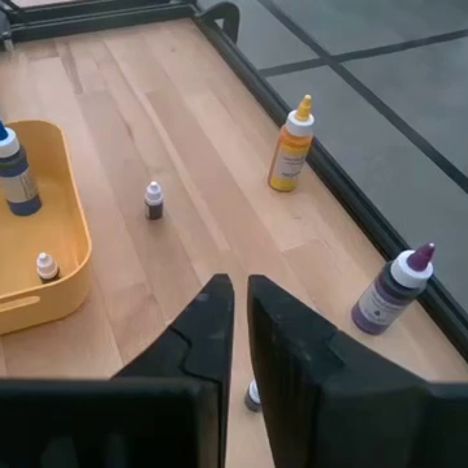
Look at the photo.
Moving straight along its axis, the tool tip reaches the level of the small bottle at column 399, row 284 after 203 millimetres.
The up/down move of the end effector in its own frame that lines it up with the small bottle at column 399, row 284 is 99 millimetres down.
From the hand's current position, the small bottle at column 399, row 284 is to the right.
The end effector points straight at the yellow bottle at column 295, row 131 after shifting 94 millimetres to the right and 0 millimetres up.
